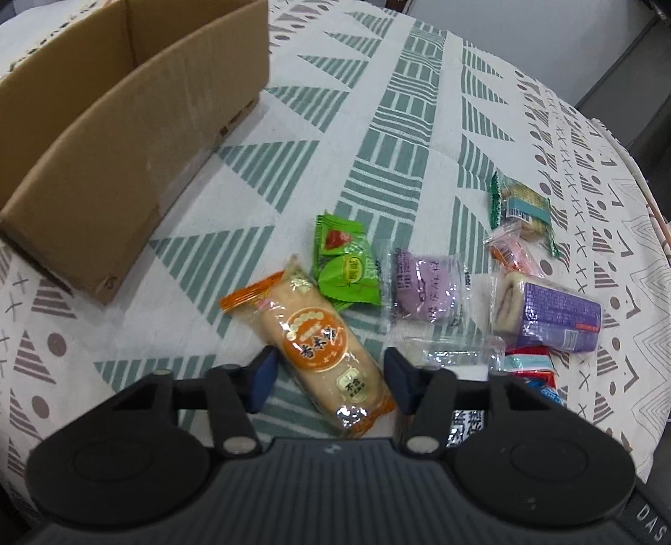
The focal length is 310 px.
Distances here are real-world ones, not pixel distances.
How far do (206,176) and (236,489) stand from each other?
7.63 inches

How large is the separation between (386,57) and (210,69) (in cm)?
25.5

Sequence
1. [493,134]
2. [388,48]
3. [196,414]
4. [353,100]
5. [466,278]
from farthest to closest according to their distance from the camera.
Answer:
[388,48] → [493,134] → [353,100] → [466,278] → [196,414]

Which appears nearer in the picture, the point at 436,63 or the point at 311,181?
the point at 311,181

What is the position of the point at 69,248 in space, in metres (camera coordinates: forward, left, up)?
(0.095, 0.108, 0.013)

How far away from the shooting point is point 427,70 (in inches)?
11.69

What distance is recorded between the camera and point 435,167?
0.763ft

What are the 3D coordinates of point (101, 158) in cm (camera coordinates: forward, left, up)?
(9.4, 9.4, 4.9)

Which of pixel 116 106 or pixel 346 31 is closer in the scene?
pixel 116 106

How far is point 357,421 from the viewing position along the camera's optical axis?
0.450 feet

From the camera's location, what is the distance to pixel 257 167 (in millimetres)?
201

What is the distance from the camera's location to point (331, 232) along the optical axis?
0.563ft

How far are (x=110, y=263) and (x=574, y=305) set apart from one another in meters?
0.294

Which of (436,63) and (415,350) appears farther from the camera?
(436,63)

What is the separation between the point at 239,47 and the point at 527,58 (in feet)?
4.897

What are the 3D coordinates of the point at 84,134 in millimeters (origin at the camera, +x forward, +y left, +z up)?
(79, 92, 54)

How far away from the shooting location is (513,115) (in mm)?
298

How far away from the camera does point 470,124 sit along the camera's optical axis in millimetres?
268

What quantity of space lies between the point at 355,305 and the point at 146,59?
0.283 m

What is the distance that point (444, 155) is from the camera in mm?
240

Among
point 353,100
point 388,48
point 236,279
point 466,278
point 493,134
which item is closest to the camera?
point 236,279

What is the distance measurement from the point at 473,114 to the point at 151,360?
1.181 feet

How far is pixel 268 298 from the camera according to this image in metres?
0.151
